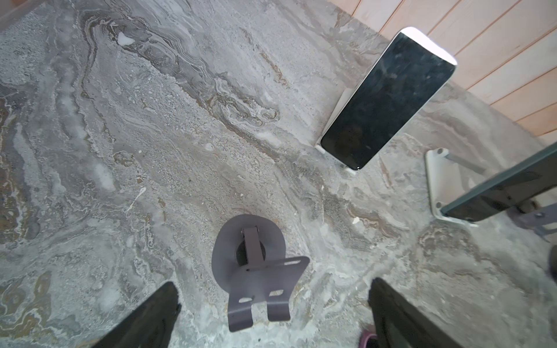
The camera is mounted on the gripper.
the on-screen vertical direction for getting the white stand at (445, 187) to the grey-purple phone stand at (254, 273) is down
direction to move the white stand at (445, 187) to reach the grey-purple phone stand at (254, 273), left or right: left
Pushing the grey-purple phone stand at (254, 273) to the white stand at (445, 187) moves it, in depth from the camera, farther
